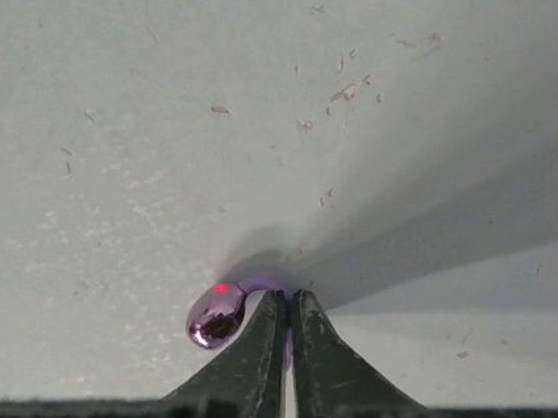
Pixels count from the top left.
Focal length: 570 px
> How far away from the viewer does the spot at (312, 358) sit (cm)? Reply in plain English.
From where the picture was taken, the spot at (312, 358) is about 9.5 centimetres away.
> Range to the spot at (86, 331) (cm)? Reply in plain English.
The range from the camera to the spot at (86, 331) is 17.6 centimetres.
> which is nearer, the spot at (13, 162) or the spot at (420, 42)
Reply in plain English.
Between the spot at (13, 162) and the spot at (420, 42), the one more in the foreground is the spot at (420, 42).
> Does the spot at (421, 180) fall at a range of less than 30 centimetres from the camera? Return a boolean.
true
> Compute the depth of the spot at (382, 147) in camera coordinates. I need it in cm. Reply in plain English.
The estimated depth of the spot at (382, 147) from the camera is 12.4 centimetres.
